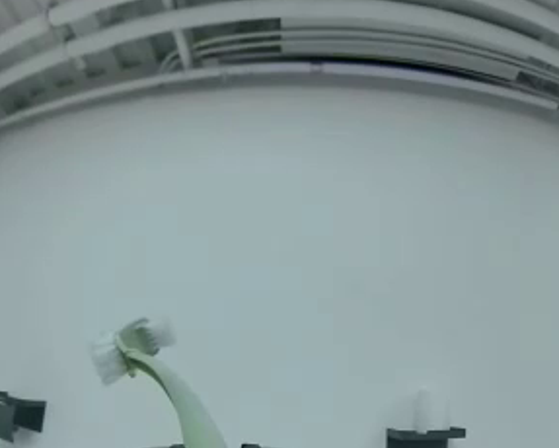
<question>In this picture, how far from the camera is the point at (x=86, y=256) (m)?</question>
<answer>0.827m</answer>
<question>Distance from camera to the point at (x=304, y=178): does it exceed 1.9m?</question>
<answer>No</answer>
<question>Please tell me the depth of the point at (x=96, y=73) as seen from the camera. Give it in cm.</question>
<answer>147.1cm</answer>
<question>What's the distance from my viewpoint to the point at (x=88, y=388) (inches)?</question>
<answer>23.4in</answer>
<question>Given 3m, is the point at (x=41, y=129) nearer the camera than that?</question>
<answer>Yes</answer>
